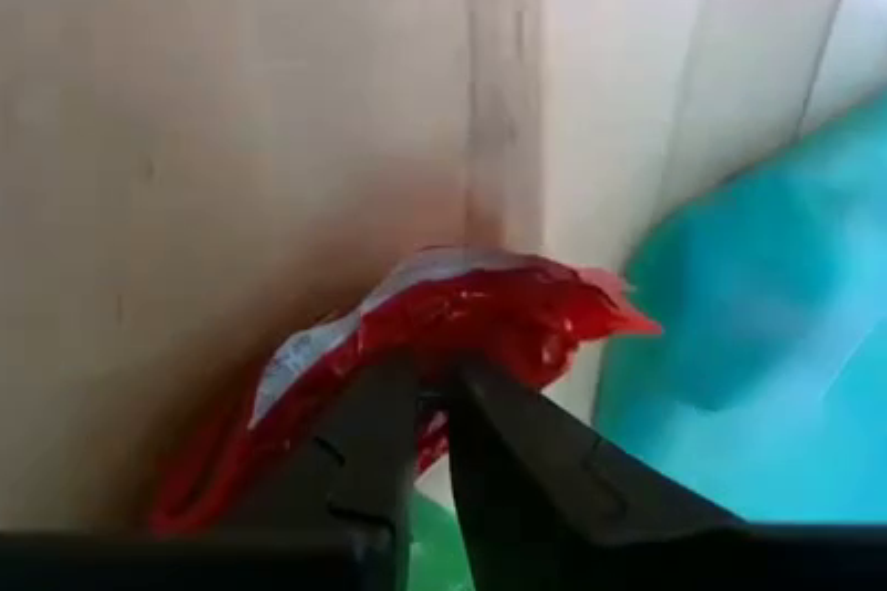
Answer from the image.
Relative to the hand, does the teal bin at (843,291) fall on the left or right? Right, judging by the image.
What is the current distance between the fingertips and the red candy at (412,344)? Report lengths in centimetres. 1.0 centimetres away.
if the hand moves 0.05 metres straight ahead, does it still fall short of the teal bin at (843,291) no
